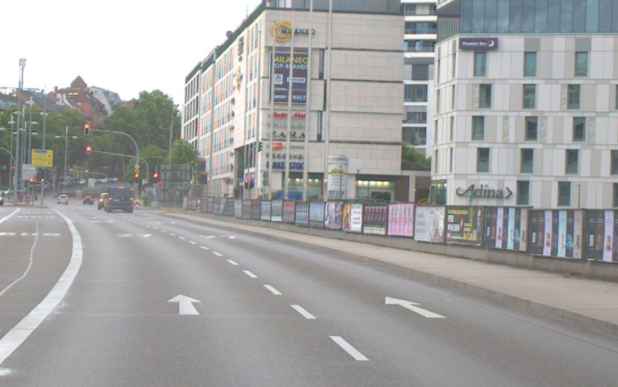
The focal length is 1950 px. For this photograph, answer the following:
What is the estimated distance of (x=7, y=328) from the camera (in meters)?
22.7

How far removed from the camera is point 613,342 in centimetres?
2233

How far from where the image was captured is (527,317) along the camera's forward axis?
2706cm

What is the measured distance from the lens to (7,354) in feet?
62.6

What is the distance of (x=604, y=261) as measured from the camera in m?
34.2

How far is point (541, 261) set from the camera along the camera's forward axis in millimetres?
38884

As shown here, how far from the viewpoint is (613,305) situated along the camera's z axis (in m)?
27.7

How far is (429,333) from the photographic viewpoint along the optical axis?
2291cm

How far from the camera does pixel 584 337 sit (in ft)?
76.9
